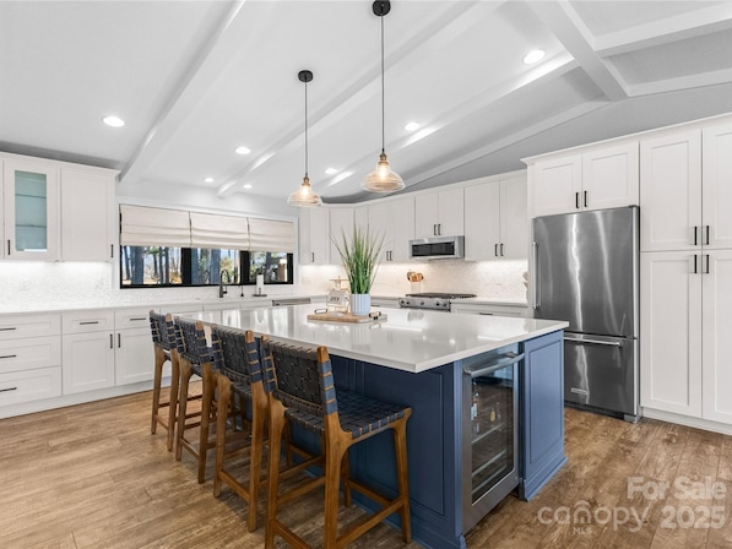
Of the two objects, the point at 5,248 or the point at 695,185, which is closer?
the point at 695,185

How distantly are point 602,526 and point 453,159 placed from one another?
446cm

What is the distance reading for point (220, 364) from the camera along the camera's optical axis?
84.0 inches

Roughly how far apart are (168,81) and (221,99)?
0.47 meters

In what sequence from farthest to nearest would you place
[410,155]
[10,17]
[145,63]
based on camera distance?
1. [410,155]
2. [145,63]
3. [10,17]

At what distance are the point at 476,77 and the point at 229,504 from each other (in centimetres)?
368

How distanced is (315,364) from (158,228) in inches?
168

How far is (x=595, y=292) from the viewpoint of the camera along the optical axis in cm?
340

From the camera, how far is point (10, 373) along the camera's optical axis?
135 inches

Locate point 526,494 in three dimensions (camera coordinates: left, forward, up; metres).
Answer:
(-0.86, 2.09, -1.18)

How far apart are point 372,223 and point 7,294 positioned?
4479 millimetres

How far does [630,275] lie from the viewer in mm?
3223

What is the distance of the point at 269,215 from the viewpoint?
599cm

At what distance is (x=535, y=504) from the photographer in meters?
2.07

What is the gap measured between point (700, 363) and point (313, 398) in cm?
316

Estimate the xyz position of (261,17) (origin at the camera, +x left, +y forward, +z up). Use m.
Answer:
(0.60, 2.21, 1.47)

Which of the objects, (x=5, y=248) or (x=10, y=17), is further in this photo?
(x=5, y=248)

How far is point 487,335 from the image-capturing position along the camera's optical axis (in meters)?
1.99

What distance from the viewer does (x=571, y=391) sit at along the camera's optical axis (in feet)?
11.5

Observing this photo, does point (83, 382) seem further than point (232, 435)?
Yes

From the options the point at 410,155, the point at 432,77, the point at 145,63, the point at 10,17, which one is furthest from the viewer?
the point at 410,155

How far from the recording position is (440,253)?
17.1 feet

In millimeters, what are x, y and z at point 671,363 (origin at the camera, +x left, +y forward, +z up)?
(-2457, 3148, -716)
